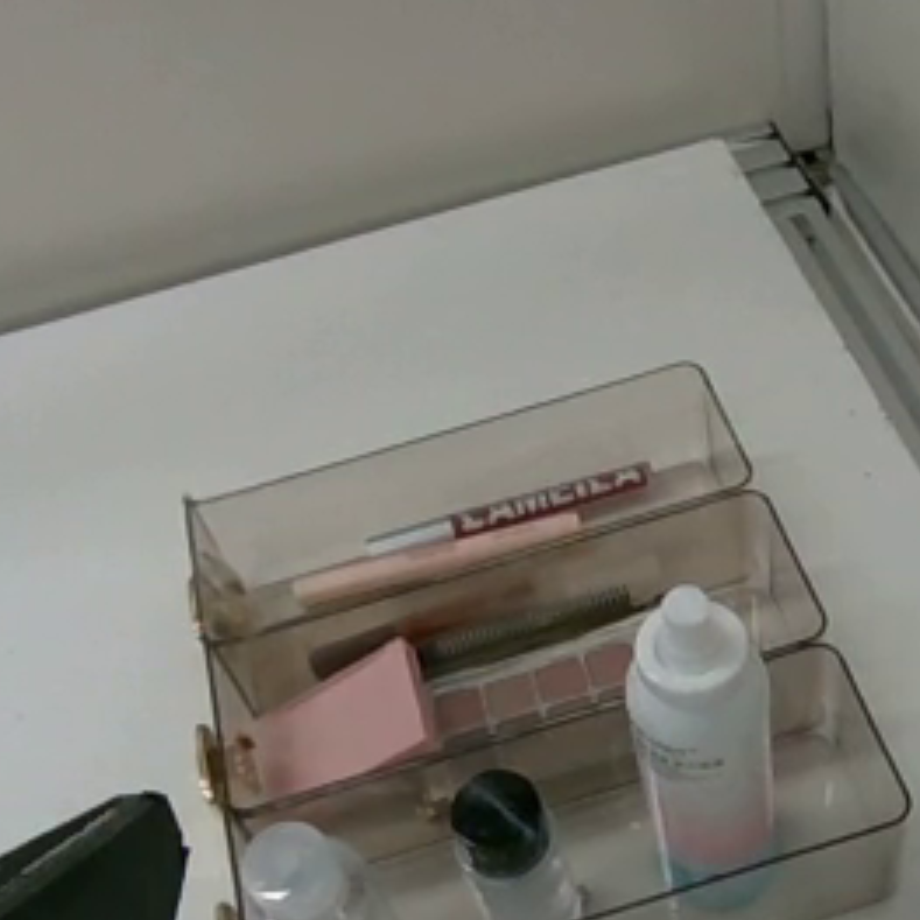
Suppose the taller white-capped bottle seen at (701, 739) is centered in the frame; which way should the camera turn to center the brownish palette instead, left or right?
Left.

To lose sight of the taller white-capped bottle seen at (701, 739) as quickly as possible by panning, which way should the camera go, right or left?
Left.

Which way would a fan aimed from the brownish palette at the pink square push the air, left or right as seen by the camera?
Left.

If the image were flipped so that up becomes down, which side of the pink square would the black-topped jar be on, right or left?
Right.

